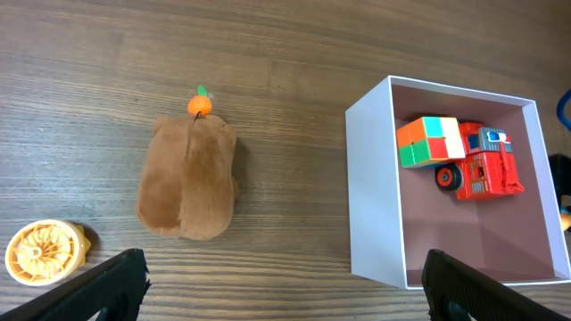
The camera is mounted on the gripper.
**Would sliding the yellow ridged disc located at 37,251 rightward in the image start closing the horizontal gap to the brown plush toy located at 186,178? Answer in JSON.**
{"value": "yes"}

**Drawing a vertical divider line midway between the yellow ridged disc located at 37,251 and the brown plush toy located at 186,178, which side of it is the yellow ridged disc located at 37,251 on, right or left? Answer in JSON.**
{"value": "left"}

